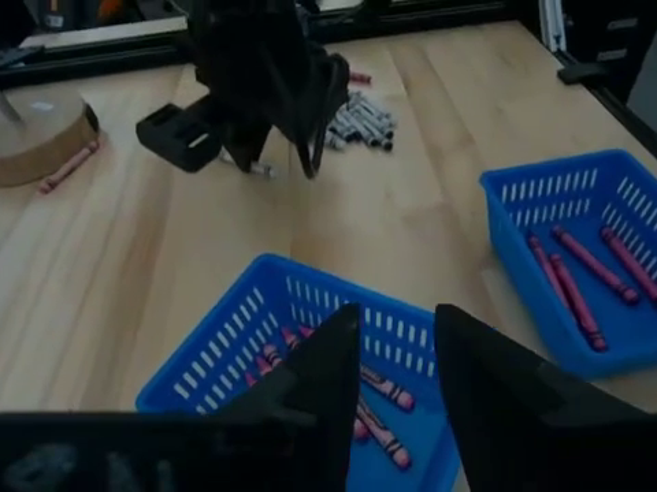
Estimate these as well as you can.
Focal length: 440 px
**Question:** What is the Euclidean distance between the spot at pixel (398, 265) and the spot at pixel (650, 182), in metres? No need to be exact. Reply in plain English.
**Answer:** The spot at pixel (650, 182) lies at a distance from the spot at pixel (398, 265) of about 0.18 metres.

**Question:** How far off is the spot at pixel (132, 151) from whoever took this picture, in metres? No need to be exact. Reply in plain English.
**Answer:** In camera coordinates, the spot at pixel (132, 151) has a depth of 0.49 metres.

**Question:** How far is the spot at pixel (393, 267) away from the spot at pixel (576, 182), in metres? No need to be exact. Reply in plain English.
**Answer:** The straight-line distance between the spot at pixel (393, 267) and the spot at pixel (576, 182) is 0.15 metres.

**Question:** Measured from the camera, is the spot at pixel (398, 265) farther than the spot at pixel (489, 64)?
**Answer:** nope

